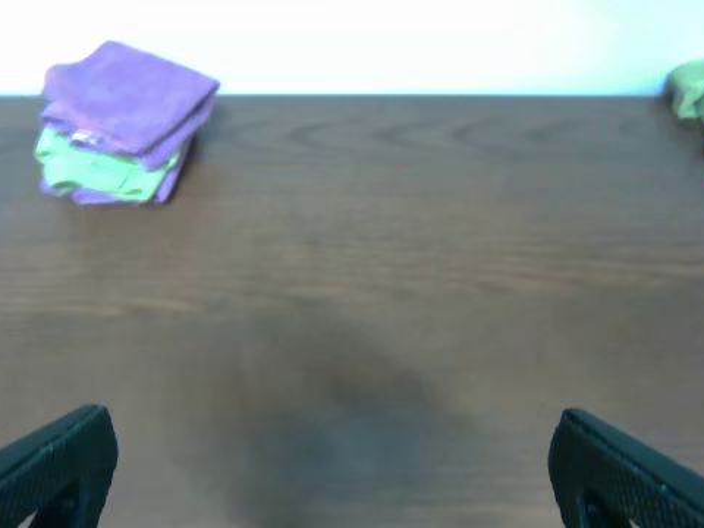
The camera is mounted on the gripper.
Depth of pixel <622, 270> from the viewer? Answer: Maybe 47.0 cm.
How far apart are pixel <169, 220> and pixel <622, 270> in real space, point to point? Answer: Somewhere around 44.1 cm.
For this image, determine the depth of pixel <678, 499>. Answer: Depth: 6.4 cm.
Say the depth of pixel <585, 122>. Answer: 65.4 cm from the camera.
In terms of distance from the camera, by what margin does pixel <495, 151> exceed pixel <169, 220>? Answer: Something like 13.3 cm.
Which one is closer to the lens, pixel <172, 179> or pixel <343, 91>, in this image? Answer: Pixel <172, 179> is closer to the camera.
